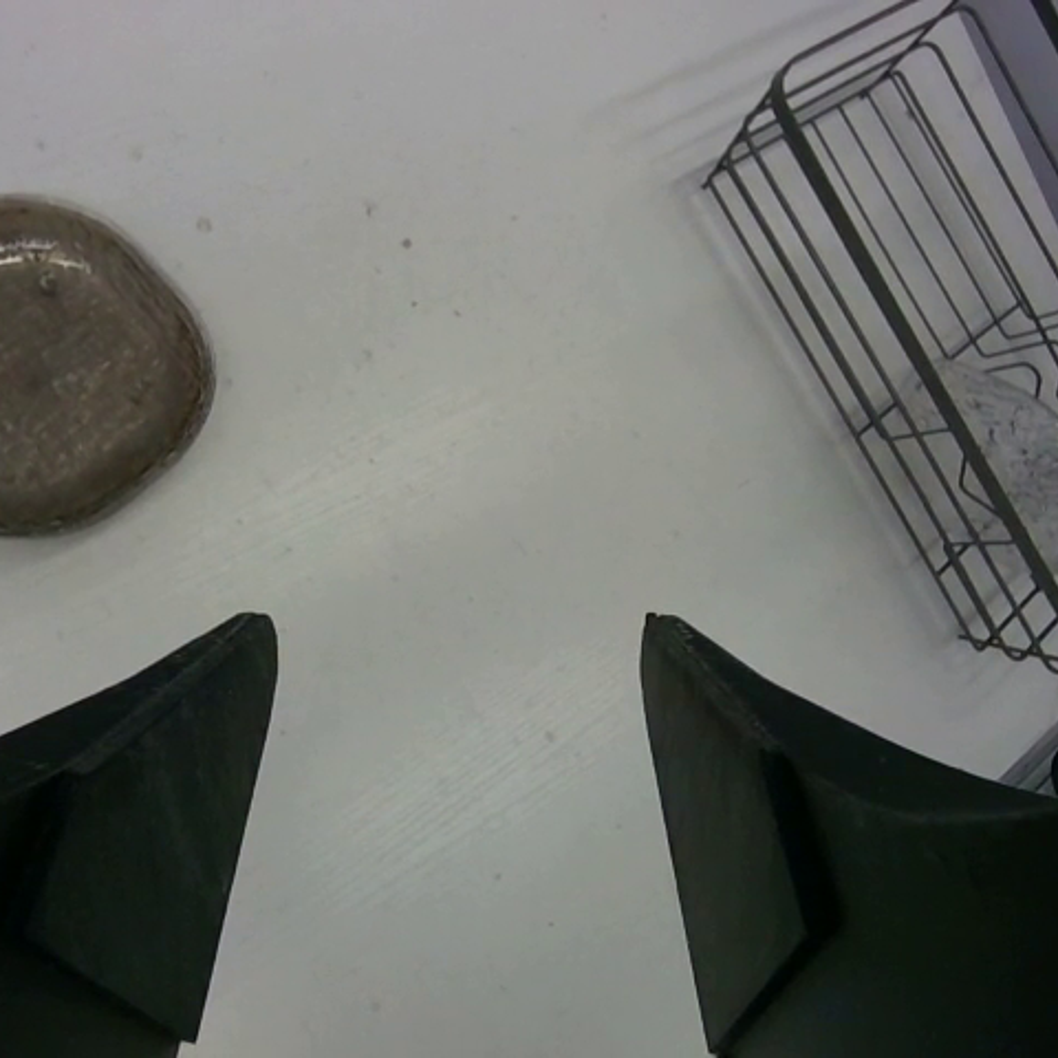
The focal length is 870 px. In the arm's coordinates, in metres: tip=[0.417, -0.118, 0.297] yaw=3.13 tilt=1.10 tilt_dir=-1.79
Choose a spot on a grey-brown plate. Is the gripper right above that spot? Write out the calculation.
Grey-brown plate: at (9, 364)
Where the gripper would land: (259, 674)
Offset right in the image ≈ -0.116 m
Offset up in the image ≈ 0.135 m
Image right, in the arm's axes = (cos(yaw), sin(yaw)) = (cos(3.13), sin(3.13)) = (-1.000, 0.012)
Image up, in the arm's axes = (-sin(yaw), cos(yaw)) = (-0.012, -1.000)
Move = offset right · image right + offset up · image up = -0.116 · (-1.000, 0.012) + 0.135 · (-0.012, -1.000) = (0.114, -0.136) m
Goal = tip + move = (0.417, -0.118) + (0.114, -0.136) = (0.531, -0.254) m
Distance to move = √(0.114² + (-0.136)²) = 0.177 m
Lined up (within 0.02 m)? 0.177 ≥ 0.02, so no
